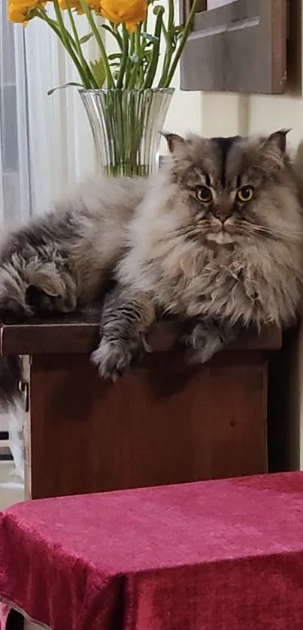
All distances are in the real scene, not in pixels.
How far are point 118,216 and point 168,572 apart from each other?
72cm

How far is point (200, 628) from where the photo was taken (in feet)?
3.20

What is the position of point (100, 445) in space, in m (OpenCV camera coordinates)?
(-0.08, 0.19, 1.44)

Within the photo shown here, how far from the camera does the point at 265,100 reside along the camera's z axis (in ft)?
5.48

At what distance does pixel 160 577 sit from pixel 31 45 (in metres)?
1.96

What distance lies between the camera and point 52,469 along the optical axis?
1.44 m

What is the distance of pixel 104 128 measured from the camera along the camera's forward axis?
1.82m

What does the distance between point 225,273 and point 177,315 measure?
0.09m

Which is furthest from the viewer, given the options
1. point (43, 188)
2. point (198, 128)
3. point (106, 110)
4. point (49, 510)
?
point (43, 188)

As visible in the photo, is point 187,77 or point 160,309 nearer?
point 160,309

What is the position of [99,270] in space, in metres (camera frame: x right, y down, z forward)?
(-0.08, -0.07, 1.51)

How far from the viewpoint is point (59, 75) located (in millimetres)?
2645

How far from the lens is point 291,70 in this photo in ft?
4.88

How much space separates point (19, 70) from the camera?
2.64 m

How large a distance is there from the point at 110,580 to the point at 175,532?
13 cm

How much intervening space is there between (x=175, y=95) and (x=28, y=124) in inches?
17.3

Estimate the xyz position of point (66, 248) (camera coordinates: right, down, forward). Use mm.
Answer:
(-133, -104, 1526)

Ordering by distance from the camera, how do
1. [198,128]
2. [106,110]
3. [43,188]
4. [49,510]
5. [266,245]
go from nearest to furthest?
[49,510], [266,245], [106,110], [198,128], [43,188]

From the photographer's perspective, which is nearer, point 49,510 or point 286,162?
point 49,510

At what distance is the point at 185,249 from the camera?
1.41m

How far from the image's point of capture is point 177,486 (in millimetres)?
1233

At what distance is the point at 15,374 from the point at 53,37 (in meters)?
1.29

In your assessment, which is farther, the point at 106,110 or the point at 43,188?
the point at 43,188
